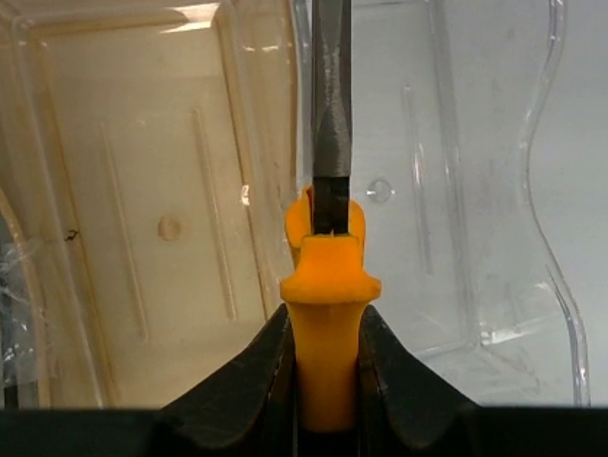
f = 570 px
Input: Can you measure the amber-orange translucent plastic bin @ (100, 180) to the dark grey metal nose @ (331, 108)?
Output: ~12.1 cm
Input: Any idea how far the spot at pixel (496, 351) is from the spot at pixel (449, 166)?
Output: ~8.5 cm
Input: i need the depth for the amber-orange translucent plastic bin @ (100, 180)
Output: ~19.5 cm
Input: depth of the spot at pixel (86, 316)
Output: ~19.9 cm
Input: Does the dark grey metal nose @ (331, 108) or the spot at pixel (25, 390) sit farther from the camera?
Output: The spot at pixel (25, 390)
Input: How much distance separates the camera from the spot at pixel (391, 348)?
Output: ~10.6 cm
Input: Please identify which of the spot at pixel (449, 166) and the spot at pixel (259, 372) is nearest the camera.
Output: The spot at pixel (259, 372)
